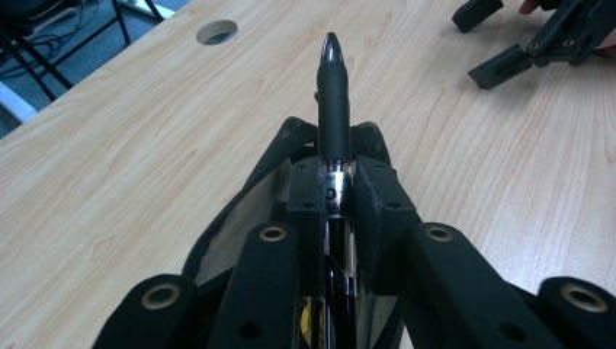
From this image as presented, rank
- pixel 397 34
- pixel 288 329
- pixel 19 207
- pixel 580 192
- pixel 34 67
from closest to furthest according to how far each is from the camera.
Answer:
pixel 288 329 < pixel 580 192 < pixel 19 207 < pixel 397 34 < pixel 34 67

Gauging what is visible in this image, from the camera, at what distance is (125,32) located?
1.341 metres

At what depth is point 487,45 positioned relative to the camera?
30.2cm

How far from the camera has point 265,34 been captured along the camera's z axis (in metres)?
0.354

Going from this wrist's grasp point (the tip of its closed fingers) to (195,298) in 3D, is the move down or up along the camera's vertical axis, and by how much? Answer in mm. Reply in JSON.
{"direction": "down", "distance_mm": 16}

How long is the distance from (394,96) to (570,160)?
13.9 centimetres

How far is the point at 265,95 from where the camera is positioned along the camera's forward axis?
11.87 inches

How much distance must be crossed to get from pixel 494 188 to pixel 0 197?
0.402 meters

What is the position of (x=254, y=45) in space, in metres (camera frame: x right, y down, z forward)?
(-0.058, -0.142, 0.346)

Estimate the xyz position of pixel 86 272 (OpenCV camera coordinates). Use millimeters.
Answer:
(-159, 70, 224)

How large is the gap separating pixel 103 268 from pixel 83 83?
231 millimetres

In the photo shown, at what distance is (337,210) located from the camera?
3.86 inches

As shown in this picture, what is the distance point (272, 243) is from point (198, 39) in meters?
0.365

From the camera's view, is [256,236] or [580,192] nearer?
[256,236]

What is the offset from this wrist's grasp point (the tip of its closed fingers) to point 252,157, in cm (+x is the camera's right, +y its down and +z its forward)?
(-5.6, -2.2, 14.9)

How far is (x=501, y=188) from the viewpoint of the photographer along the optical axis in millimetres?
222

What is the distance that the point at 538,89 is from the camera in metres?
0.267

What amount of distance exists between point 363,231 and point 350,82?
235 mm

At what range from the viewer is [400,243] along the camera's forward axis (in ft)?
0.253

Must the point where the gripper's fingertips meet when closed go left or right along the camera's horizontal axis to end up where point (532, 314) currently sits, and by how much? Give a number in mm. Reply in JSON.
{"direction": "right", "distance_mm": 27}

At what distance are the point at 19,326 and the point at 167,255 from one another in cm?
10.3

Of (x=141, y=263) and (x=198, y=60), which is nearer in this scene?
(x=141, y=263)

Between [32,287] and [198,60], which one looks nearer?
[32,287]

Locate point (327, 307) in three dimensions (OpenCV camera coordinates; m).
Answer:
(0.006, 0.037, 0.089)

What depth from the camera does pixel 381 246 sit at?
0.254 ft

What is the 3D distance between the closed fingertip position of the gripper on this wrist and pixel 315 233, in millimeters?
37

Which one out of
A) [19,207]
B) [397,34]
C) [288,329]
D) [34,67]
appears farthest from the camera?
[34,67]
